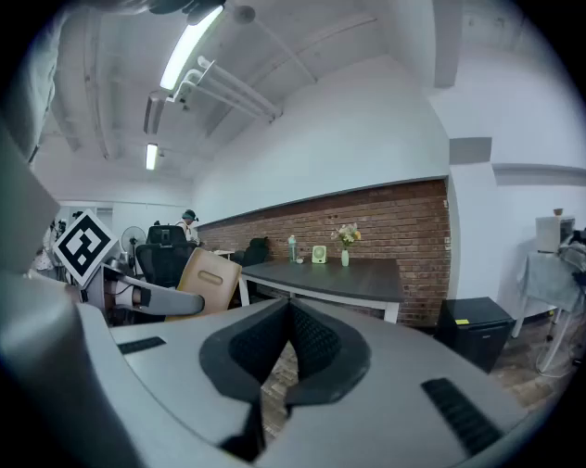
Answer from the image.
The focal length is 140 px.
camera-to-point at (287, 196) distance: 1.66 m.
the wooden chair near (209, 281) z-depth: 0.18 m.
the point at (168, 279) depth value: 0.93 m.
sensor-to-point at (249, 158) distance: 2.11 m.
